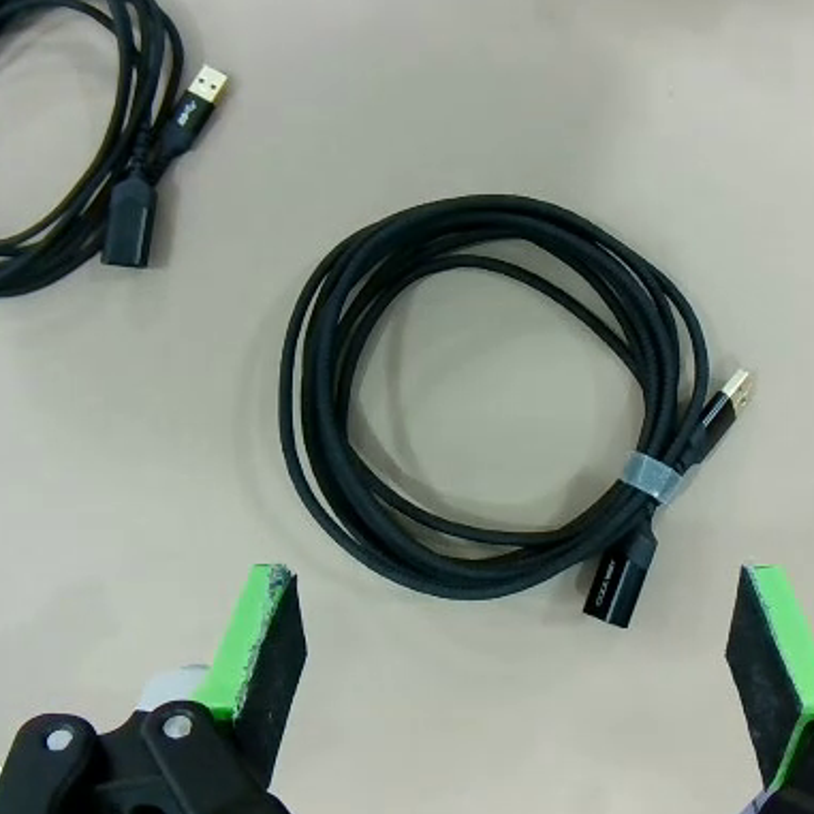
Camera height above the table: 26.0 centimetres
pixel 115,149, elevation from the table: 1.8 centimetres
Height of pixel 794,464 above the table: 0.0 centimetres
